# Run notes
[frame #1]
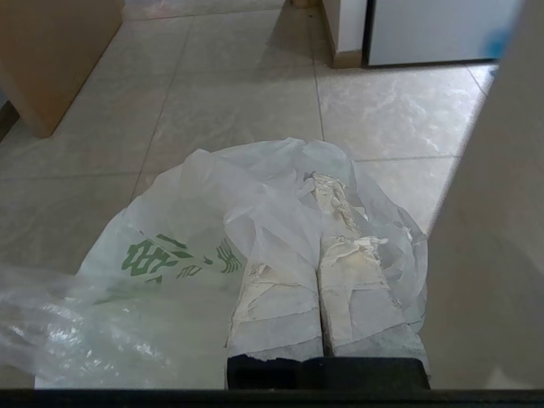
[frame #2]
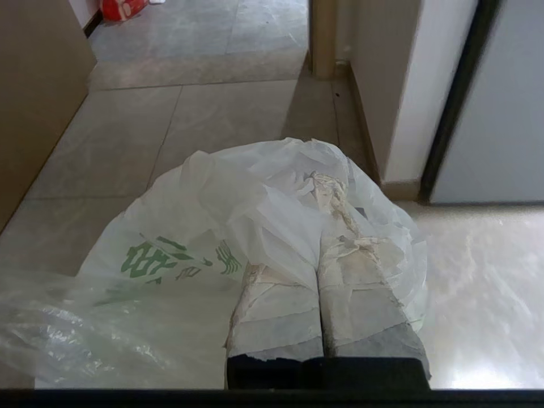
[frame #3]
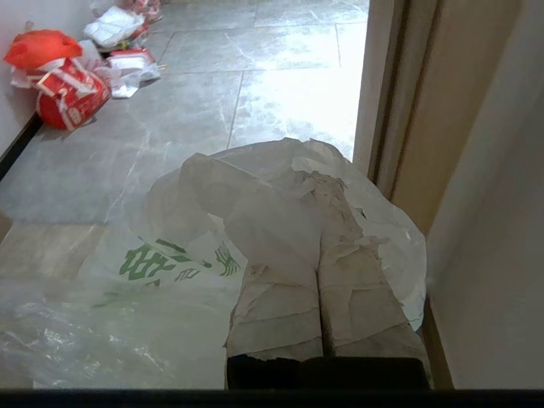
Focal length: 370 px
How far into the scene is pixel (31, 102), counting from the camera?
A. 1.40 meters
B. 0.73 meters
A
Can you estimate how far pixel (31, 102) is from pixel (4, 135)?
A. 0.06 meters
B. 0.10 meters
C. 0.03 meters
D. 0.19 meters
D
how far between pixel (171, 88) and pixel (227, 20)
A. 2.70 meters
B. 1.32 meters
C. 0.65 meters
C
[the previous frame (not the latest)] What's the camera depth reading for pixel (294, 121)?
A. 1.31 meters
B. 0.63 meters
A
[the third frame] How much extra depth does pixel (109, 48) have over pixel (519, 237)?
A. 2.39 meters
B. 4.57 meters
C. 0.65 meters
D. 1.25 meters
D
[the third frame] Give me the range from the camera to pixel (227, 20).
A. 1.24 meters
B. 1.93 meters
B
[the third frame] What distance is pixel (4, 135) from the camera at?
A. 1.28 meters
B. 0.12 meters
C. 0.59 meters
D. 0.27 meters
A
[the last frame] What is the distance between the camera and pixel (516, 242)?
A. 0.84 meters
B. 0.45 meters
B
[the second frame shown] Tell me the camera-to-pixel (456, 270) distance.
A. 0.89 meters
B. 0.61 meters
A
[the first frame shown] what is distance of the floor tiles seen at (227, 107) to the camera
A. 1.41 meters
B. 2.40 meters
A
